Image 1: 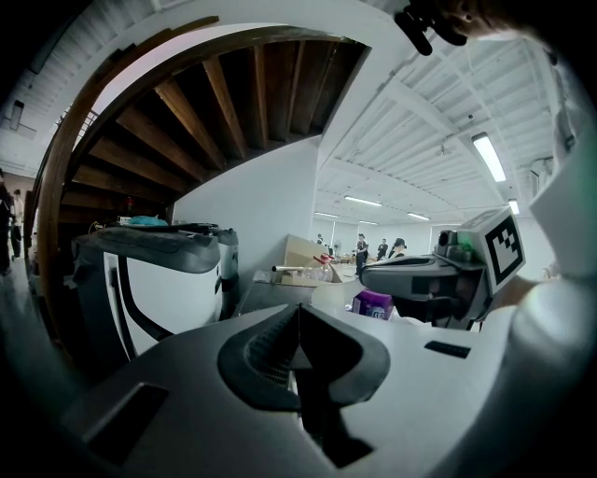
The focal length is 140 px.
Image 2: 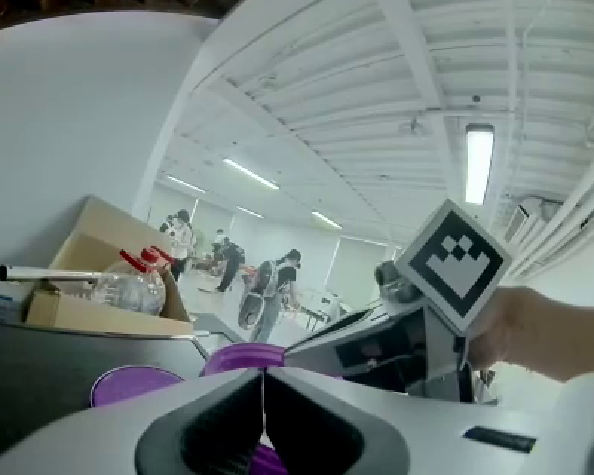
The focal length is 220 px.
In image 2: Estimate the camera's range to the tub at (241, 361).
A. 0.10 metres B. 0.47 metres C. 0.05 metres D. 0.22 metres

D

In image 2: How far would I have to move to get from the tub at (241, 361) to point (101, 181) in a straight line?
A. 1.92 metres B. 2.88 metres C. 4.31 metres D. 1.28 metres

D

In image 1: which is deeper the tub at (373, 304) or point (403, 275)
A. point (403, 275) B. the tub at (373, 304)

B

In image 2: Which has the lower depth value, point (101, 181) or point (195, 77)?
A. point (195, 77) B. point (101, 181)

B

